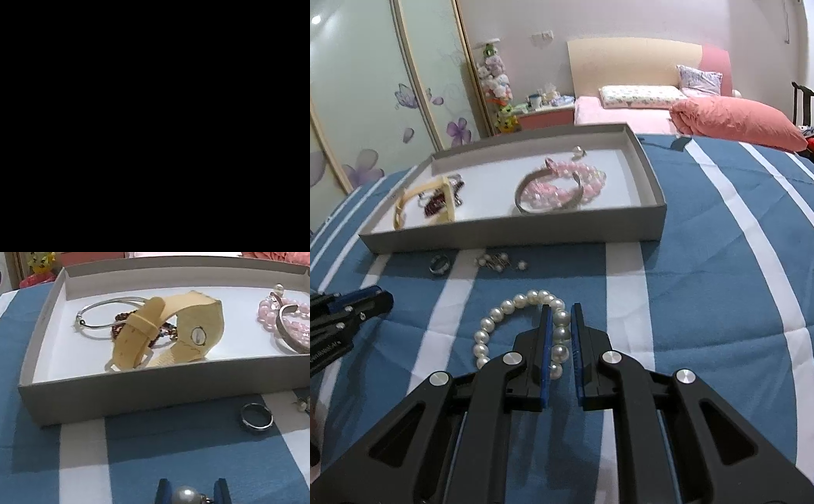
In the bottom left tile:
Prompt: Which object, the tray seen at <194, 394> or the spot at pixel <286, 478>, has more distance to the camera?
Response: the tray seen at <194, 394>

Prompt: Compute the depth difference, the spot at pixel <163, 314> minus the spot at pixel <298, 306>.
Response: about -10.9 cm

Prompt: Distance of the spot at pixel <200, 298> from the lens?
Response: about 17.7 cm

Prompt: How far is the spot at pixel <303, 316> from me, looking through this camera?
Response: about 26.0 cm

